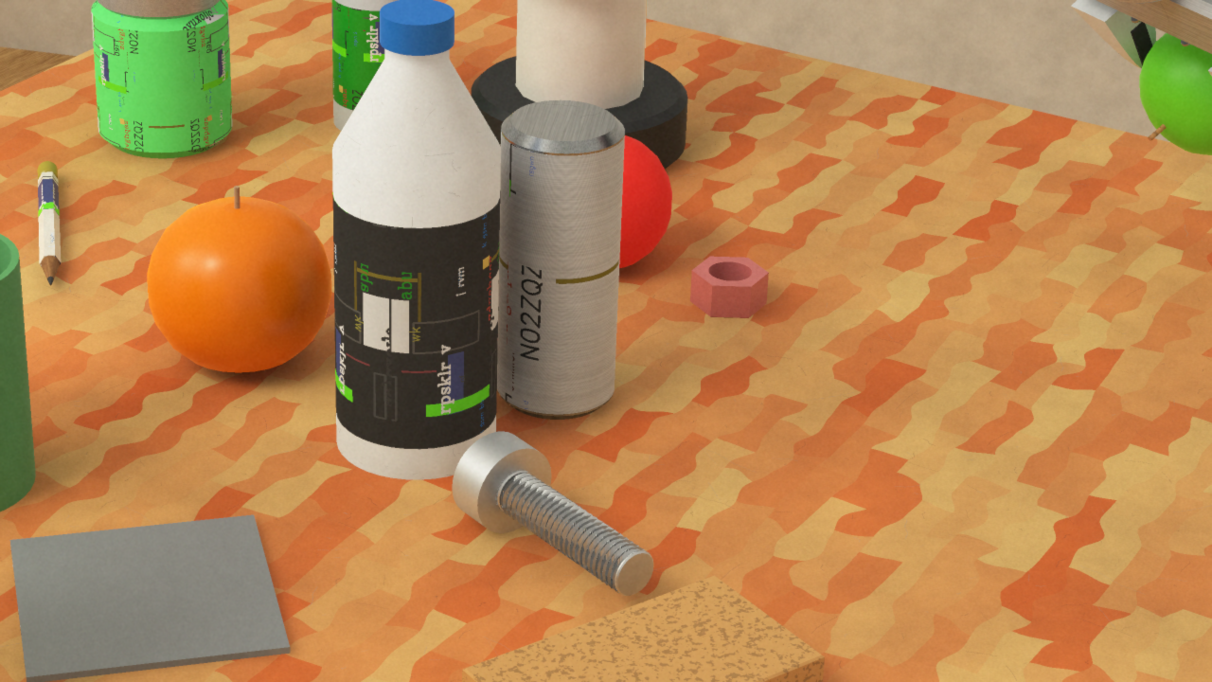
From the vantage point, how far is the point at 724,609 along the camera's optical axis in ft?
3.311

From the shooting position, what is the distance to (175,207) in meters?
1.360

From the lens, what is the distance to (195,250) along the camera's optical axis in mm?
1165

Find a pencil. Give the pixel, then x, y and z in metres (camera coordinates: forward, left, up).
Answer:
[48, 220], at (1.320, 0.277, 0.060)

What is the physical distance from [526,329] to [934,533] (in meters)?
0.198

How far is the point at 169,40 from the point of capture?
137.9 cm

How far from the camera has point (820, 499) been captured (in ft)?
3.688

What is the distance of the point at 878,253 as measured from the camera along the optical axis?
1.341m

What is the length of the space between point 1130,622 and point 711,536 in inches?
6.79

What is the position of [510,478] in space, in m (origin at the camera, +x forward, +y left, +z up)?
(1.078, 0.039, -0.056)

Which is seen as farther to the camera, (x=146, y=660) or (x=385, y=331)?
(x=385, y=331)

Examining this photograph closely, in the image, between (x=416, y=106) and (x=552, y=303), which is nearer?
(x=416, y=106)

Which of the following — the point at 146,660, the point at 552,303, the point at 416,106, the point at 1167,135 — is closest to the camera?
the point at 146,660

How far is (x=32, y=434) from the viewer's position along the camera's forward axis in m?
1.110

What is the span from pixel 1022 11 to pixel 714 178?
6.840 ft

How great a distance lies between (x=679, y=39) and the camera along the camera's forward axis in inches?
62.88

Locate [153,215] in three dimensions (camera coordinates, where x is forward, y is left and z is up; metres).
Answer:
(1.351, 0.230, 0.064)

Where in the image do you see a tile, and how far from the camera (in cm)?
(145, 599), 103.4 cm

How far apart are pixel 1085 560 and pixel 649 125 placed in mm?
407
